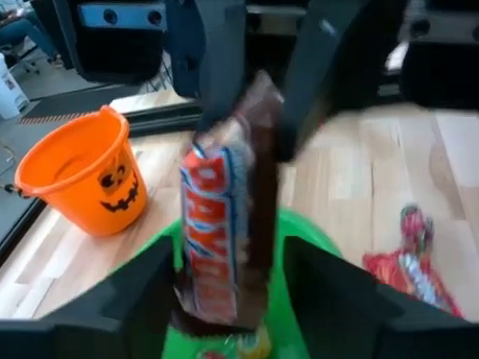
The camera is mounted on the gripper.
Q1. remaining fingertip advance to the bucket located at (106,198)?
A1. 31.4 cm.

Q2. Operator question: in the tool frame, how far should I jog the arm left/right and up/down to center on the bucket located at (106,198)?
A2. Left 13.2 cm / down 10.5 cm.

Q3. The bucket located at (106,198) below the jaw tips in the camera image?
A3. No.

